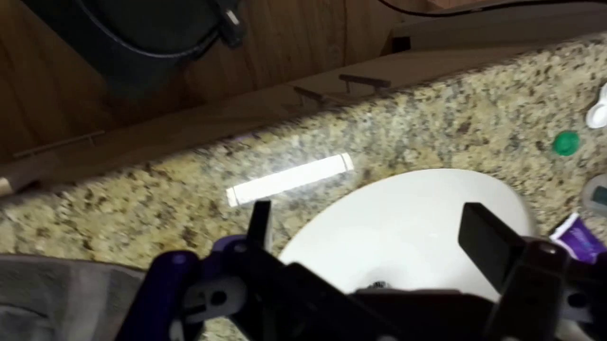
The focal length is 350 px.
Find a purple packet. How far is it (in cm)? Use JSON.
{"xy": [572, 236], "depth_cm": 51.8}
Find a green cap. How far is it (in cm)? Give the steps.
Pixel: (565, 145)
Endpoints: (553, 143), (579, 143)
Size in the image = 579 - 553 = 26 px
Actual size ≈ 3.6 cm
Depth = focal length * actual size / size in the image = 350 * 3.6 / 26 = 48.5 cm
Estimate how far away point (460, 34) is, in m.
0.884
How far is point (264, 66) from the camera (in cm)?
119.6
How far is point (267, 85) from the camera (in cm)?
122.1
